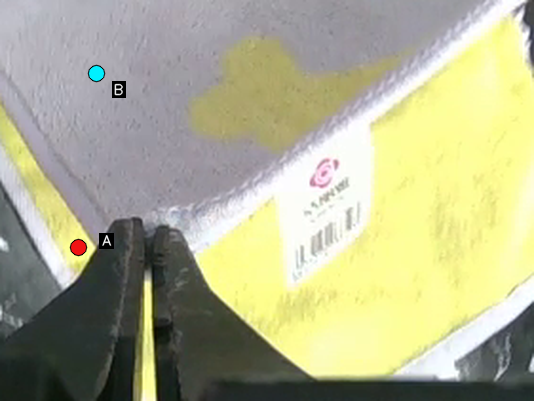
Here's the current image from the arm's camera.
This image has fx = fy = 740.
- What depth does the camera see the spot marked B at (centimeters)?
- Depth: 20.9 cm.
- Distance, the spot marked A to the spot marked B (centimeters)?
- About 9.2 cm apart.
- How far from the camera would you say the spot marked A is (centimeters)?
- Roughly 27.9 cm.
